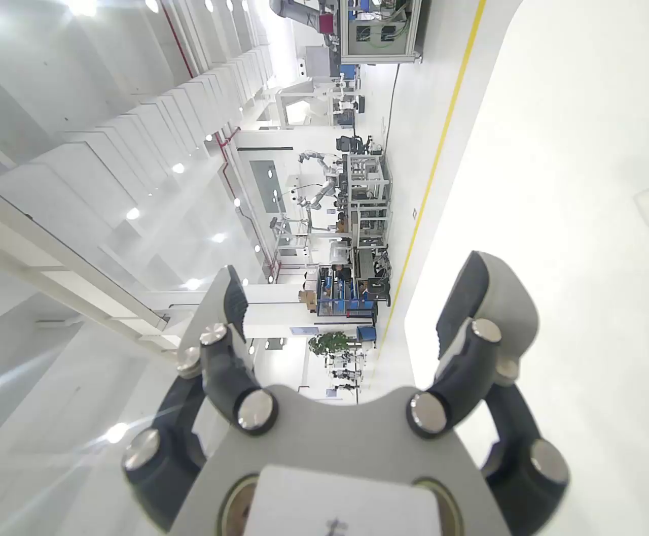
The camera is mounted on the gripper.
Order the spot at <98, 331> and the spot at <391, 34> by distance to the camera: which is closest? the spot at <391, 34>
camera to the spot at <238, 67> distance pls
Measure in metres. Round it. 5.5 m
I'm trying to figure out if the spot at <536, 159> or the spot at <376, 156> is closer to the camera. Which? the spot at <536, 159>
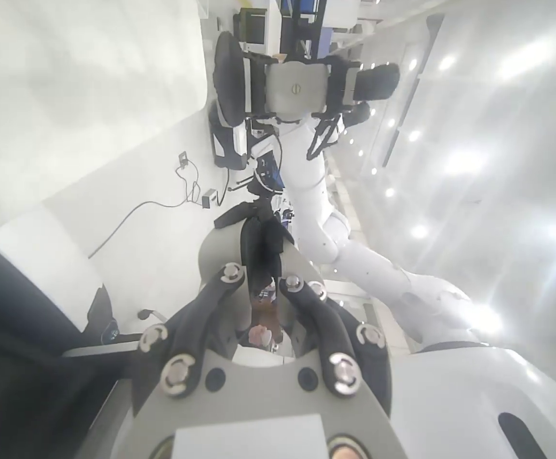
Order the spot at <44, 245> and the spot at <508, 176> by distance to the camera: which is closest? the spot at <44, 245>
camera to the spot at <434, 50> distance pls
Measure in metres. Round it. 4.9 m
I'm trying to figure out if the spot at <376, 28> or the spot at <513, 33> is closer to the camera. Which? the spot at <513, 33>
